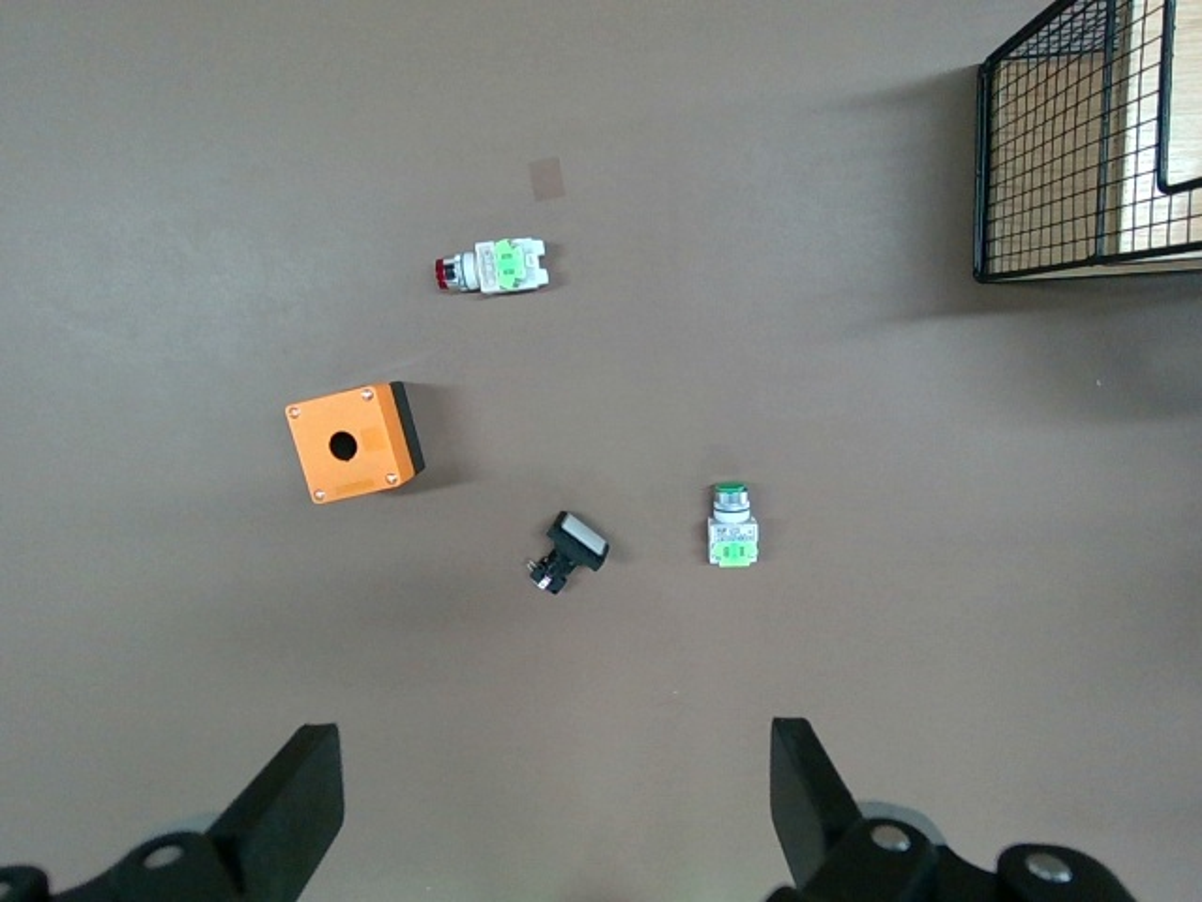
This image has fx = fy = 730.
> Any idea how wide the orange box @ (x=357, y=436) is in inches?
3.3
